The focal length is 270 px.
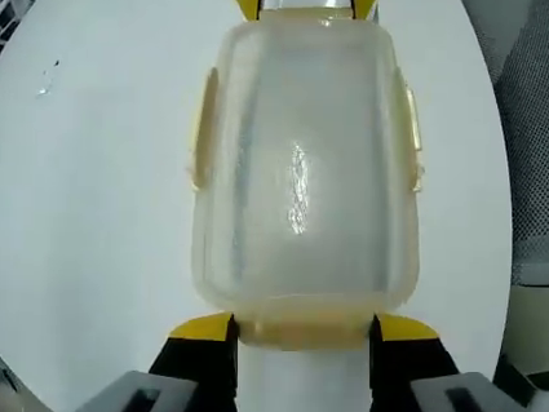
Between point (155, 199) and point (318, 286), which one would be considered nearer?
point (318, 286)

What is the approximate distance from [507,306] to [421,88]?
0.665 ft

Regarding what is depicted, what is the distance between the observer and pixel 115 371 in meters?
0.20

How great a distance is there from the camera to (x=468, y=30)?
198 mm

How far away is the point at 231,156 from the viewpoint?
182 mm

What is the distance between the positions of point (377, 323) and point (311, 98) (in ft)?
0.49

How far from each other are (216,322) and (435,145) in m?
0.20

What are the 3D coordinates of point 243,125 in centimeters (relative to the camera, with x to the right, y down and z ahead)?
(-2.3, -5.5, 18.5)

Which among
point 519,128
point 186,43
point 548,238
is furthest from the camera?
point 186,43

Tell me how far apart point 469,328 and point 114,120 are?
372mm

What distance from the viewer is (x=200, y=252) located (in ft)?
0.59

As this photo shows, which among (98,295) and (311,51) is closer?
(311,51)

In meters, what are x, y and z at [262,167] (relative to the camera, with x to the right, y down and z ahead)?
(-0.008, -0.025, 0.179)

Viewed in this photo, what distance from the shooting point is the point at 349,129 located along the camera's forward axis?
0.575 ft

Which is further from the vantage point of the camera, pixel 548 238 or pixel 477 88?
pixel 477 88

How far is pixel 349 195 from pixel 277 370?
13.6 cm

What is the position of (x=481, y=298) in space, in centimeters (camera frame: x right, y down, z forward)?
(15.5, 7.6, 15.8)

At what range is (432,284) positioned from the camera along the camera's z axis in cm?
16.8

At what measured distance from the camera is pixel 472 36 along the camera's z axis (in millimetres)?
196

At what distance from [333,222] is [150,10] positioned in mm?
357

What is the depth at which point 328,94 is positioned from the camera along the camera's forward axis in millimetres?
179

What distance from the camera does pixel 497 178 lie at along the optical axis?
17.0cm

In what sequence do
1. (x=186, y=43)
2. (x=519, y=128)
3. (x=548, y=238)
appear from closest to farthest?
(x=548, y=238), (x=519, y=128), (x=186, y=43)
